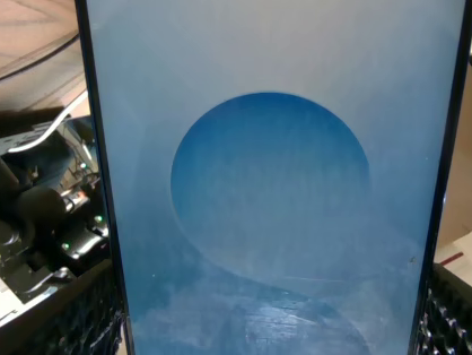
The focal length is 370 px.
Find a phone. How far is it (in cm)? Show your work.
Pixel: (276, 59)
Endpoints: (99, 151), (451, 151)
Apparent size = 451 - 99 = 352 px
Physical size ≈ 7.4 cm
Distance from the camera = focal length × physical size / apparent size = 370 × 7.4 / 352 = 7.8 cm
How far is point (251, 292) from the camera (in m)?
0.088
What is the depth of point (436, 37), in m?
0.070
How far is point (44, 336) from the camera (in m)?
0.062
